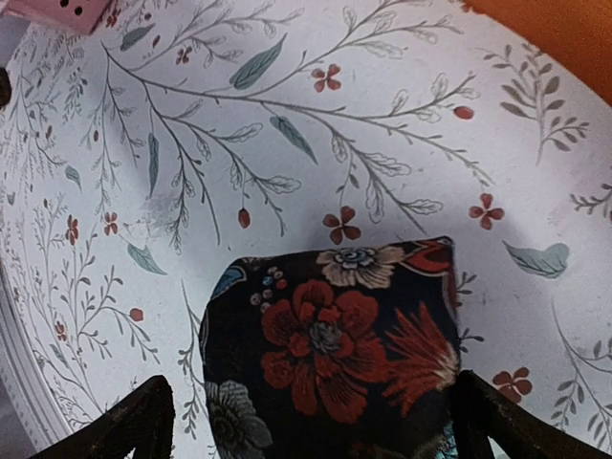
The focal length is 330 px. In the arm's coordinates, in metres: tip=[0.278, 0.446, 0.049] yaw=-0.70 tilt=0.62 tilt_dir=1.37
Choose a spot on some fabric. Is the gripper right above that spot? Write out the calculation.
Fabric: at (330, 346)
Going straight down, the gripper lands at: (311, 394)
Offset right in the picture: about 0.014 m
Offset up in the picture: about 0.024 m
Picture right, in the arm's axes = (cos(yaw), sin(yaw)) = (cos(-0.70), sin(-0.70)) = (0.765, -0.644)
Picture up, in the arm's axes = (-sin(yaw), cos(yaw)) = (0.644, 0.765)
Move = offset right * picture right + offset up * picture up = 0.014 * (0.765, -0.644) + 0.024 * (0.644, 0.765) = (0.026, 0.009) m
New position = tip + move = (0.278, 0.446) + (0.026, 0.009) = (0.304, 0.455) m
Distance to move = sqrt(0.026^2 + 0.009^2) = 0.028 m
Lined up (within 0.02 m)? 0.028 >= 0.02, so no
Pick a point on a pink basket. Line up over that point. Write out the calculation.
Pink basket: at (79, 14)
Going straight down, the gripper lands at: (311, 394)
Offset right in the picture: about -0.183 m
Offset up in the picture: about 0.229 m
Picture right, in the arm's axes = (cos(yaw), sin(yaw)) = (cos(-0.70), sin(-0.70)) = (0.765, -0.644)
Picture up, in the arm's axes = (-sin(yaw), cos(yaw)) = (0.644, 0.765)
Move = offset right * picture right + offset up * picture up = -0.183 * (0.765, -0.644) + 0.229 * (0.644, 0.765) = (0.007, 0.293) m
New position = tip + move = (0.278, 0.446) + (0.007, 0.293) = (0.285, 0.739) m
Distance to move = sqrt(0.007^2 + 0.293^2) = 0.293 m
Lined up already (within 0.02 m)? 0.293 >= 0.02, so no
